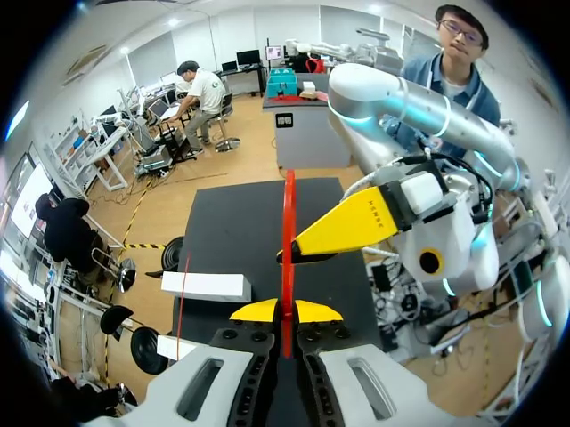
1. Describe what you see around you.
You are in a bright lab or workshop with a wooden-coloured floor, and a dark tabletop is in front of your gripper. A white robot arm with a yellow attachment reaches in from the right, next to a long red strip standing near the centre. Several people are around the room, along with desks, stools, computers and cables.
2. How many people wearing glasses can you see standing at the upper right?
There is one person with glasses there.
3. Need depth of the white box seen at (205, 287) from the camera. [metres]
0.47 meters
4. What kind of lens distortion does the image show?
Strong fisheye distortion with dark corners.
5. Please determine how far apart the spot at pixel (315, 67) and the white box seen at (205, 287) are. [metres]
3.97 meters
